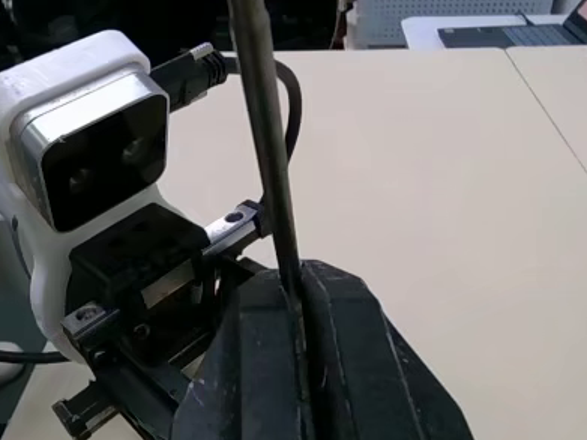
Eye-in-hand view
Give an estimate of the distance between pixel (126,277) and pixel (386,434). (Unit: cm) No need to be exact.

about 12 centimetres

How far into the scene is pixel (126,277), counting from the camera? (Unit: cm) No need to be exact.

about 17 centimetres

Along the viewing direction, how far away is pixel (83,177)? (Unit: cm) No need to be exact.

about 16 centimetres

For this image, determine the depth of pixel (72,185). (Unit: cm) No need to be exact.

about 16 centimetres

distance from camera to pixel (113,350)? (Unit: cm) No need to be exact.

about 17 centimetres

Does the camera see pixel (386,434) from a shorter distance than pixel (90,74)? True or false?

true

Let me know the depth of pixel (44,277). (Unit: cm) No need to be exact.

about 18 centimetres

